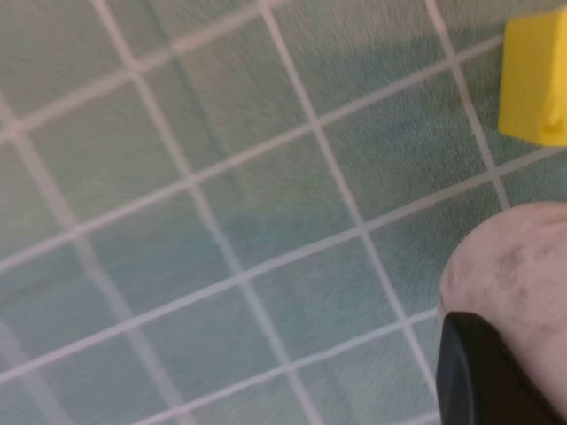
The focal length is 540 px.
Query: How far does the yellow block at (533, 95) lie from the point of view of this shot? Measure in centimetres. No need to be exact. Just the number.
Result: 16
